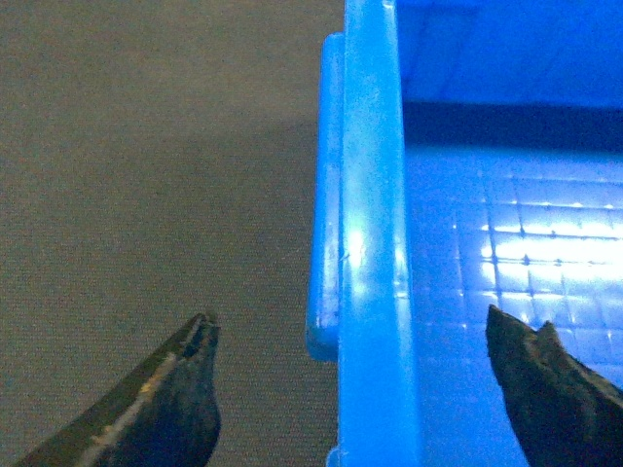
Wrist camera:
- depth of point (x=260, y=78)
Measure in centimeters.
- 33.0 cm
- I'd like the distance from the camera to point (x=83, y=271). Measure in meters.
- 0.255 m
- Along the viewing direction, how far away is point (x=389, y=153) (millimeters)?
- 96 mm
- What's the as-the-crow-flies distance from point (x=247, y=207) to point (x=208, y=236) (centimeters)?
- 3.4 cm
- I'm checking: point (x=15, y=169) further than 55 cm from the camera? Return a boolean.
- false
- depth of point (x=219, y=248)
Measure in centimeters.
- 26.3 cm
